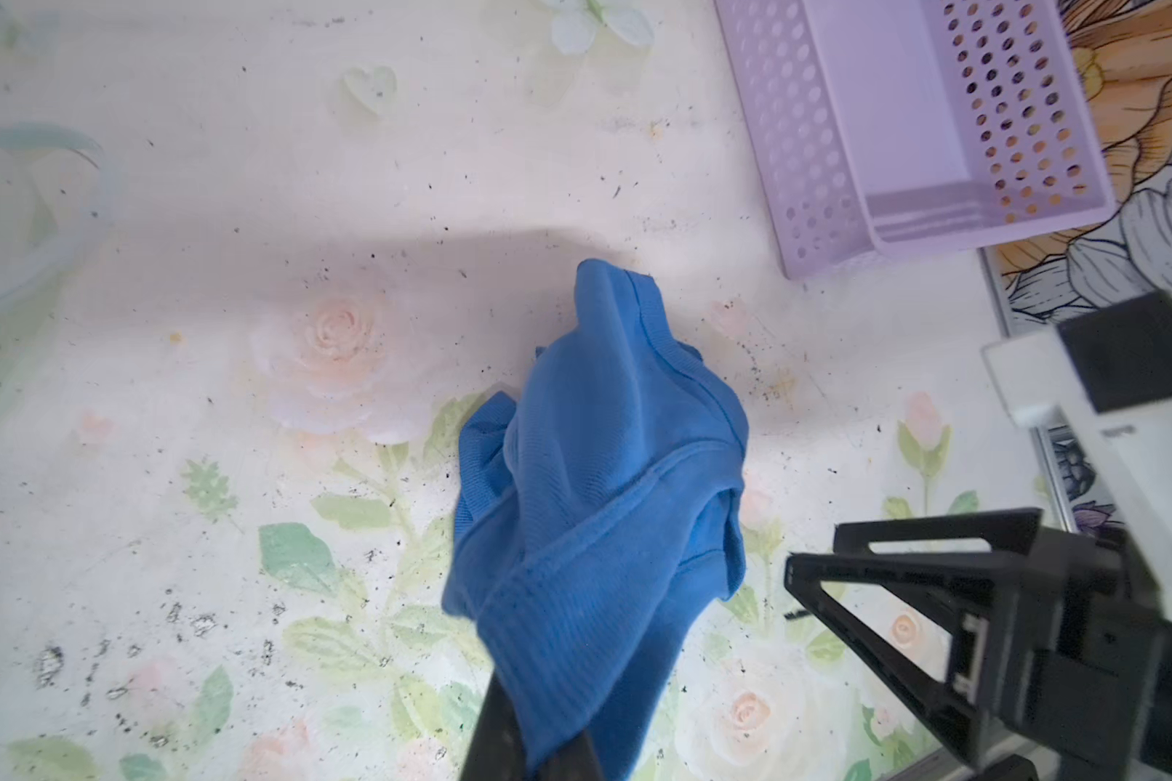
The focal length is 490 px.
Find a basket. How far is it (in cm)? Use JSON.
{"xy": [914, 105], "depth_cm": 45.3}
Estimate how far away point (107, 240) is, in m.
0.28
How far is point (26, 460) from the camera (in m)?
0.26
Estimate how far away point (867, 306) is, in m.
0.41
